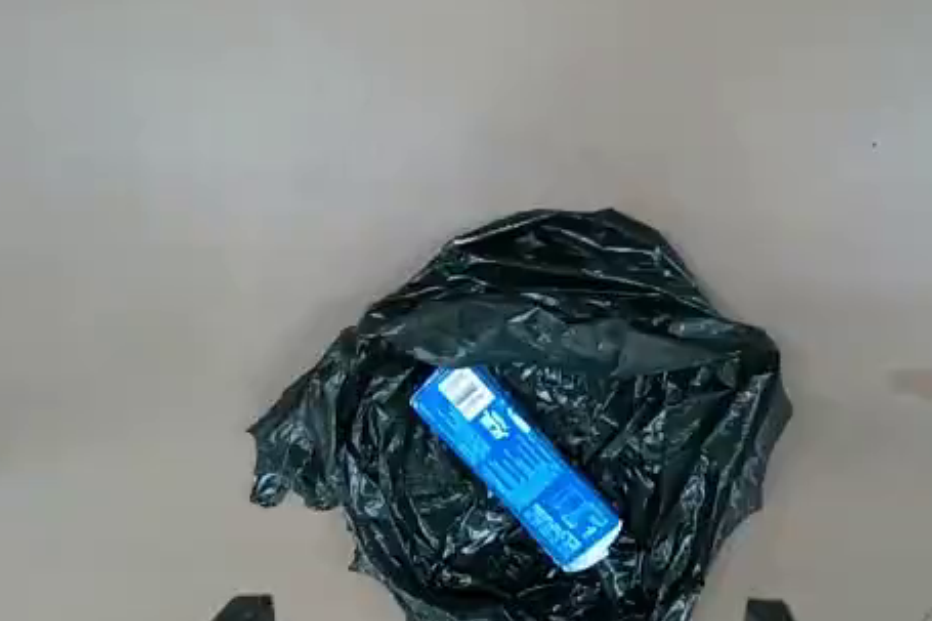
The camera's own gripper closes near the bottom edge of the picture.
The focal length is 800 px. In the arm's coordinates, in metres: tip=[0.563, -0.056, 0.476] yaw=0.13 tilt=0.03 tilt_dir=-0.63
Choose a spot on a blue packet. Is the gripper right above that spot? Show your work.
Blue packet: at (515, 470)
Where the gripper would land: (540, 354)
Error right in the picture ≈ -0.020 m
Error up in the picture ≈ -0.097 m
Picture right, in the arm's axes = (cos(yaw), sin(yaw)) = (cos(0.13), sin(0.13)) = (0.992, 0.130)
Picture up, in the arm's axes = (-sin(yaw), cos(yaw)) = (-0.130, 0.992)
Move = error right × picture right + error up × picture up = -0.020 × (0.992, 0.130) + (-0.097) × (-0.130, 0.992) = (-0.007, -0.099) m
Goal = tip + move = (0.563, -0.056) + (-0.007, -0.099) = (0.556, -0.155) m
Length of the move = √((-0.007)² + (-0.099)²) = 0.099 m
Lined up (within 0.02 m)? 0.099 ≥ 0.02, so no
